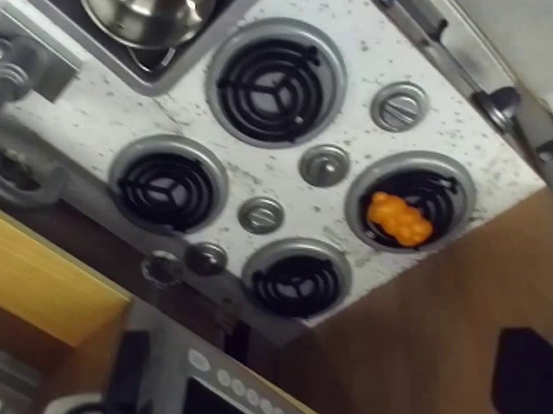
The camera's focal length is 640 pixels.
What depth would a depth sensor at the camera report for the burner at pixel column 276, row 71 in meters? Leave out the unit. 0.612
In this image, is the burner at pixel column 276, row 71 narrower than 0.2 m? True or false? True.
